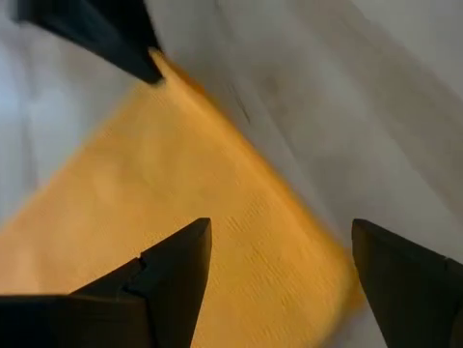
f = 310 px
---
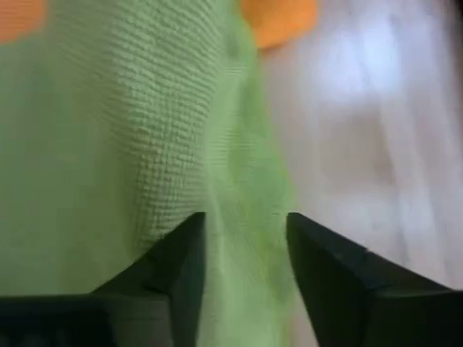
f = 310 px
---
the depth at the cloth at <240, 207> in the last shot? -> Close to 14.4 centimeters.
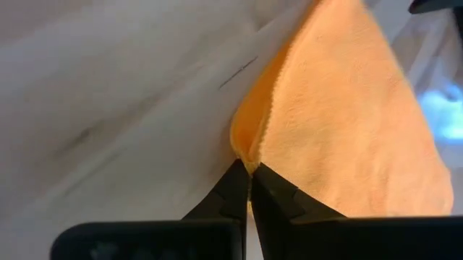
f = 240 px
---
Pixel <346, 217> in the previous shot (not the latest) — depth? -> Depth: 18.5 centimeters.
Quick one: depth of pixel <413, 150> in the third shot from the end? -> Its depth is about 13.4 centimeters.
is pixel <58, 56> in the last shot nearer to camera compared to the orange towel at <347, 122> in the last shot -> Yes
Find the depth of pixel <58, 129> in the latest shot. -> The camera is 8.5 centimeters from pixel <58, 129> in the latest shot.
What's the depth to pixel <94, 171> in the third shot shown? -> Approximately 9.0 centimeters.
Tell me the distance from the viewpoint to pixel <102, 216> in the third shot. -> It's 9.1 centimeters away.
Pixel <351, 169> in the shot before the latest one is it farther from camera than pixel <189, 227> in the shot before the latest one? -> Yes
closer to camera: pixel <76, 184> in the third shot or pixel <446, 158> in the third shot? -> Pixel <76, 184> in the third shot is closer.
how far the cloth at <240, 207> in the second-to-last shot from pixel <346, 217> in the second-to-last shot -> Roughly 7.6 centimeters in a straight line.
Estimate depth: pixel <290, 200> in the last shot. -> Looks like 6.7 centimeters.
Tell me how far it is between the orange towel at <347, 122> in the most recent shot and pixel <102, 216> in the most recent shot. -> The distance is about 16.8 centimeters.
